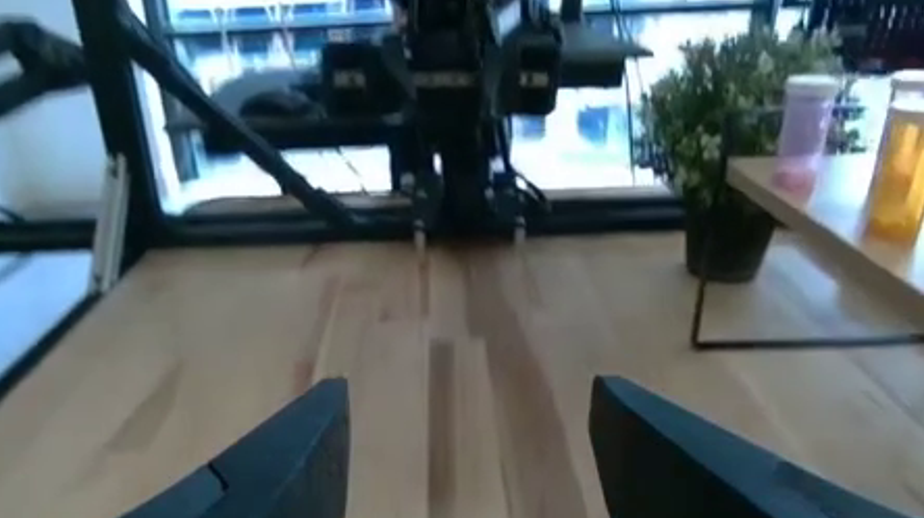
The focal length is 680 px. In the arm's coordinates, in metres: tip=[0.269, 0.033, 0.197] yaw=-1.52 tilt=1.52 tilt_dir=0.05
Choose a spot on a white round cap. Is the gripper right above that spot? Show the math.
White round cap: pixel (808, 86)
Where the gripper would land: below the image
Error right in the image ≈ 0.203 m
Error up in the image ≈ 0.291 m
Image right, in the arm's axes = (cos(yaw), sin(yaw)) = (cos(-1.52), sin(-1.52)) = (0.051, -0.999)
Image up, in the arm's axes = (-sin(yaw), cos(yaw)) = (0.999, 0.051)
Move = error right × image right + error up × image up = 0.203 × (0.051, -0.999) + 0.291 × (0.999, 0.051) = (0.301, -0.188) m
Goal = tip + move = (0.269, 0.033) + (0.301, -0.188) = (0.570, -0.155) m
Distance to move = √(0.301² + (-0.188)²) = 0.355 m
Lined up (within 0.02 m)? 0.355 ≥ 0.02, so no
